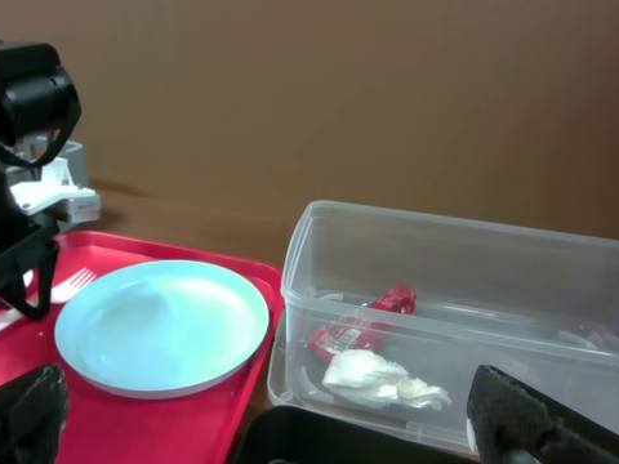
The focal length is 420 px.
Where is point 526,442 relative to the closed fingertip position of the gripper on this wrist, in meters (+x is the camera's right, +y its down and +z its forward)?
(0.049, 0.004, -0.015)

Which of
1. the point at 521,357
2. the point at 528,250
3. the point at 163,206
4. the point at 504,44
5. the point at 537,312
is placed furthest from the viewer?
the point at 163,206

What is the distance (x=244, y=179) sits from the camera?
632mm

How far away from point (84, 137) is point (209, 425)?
544 mm

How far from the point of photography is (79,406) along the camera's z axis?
28.9 centimetres

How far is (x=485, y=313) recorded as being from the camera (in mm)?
452

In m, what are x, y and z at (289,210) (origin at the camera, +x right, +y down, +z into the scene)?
(-0.032, -0.033, 0.641)

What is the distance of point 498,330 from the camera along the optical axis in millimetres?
434

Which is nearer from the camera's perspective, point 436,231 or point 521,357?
point 521,357

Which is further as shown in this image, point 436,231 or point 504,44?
point 504,44

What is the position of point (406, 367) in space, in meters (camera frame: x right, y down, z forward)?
(0.064, 0.091, 0.286)

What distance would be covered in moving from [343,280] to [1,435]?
15.79 inches

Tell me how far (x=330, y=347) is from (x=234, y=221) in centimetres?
35.4

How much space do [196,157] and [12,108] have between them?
37.1cm

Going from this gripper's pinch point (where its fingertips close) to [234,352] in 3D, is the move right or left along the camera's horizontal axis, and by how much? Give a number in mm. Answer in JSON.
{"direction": "left", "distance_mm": 56}

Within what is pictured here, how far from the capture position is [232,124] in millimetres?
598

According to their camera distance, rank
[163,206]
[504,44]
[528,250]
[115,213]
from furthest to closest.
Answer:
[163,206] → [115,213] → [504,44] → [528,250]

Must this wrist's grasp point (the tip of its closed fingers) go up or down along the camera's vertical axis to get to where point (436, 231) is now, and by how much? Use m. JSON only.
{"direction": "up", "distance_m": 0.035}

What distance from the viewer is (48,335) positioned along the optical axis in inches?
13.65

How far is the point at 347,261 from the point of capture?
44.6 centimetres

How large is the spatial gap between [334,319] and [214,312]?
0.172 meters

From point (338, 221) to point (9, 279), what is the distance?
28.8 cm

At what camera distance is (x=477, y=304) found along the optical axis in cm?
45.4

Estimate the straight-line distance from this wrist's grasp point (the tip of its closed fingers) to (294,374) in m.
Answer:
0.242

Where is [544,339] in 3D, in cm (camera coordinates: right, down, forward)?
(22.7, 10.5, 42.9)

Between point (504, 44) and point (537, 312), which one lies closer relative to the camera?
point (537, 312)

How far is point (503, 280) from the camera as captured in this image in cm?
43.7
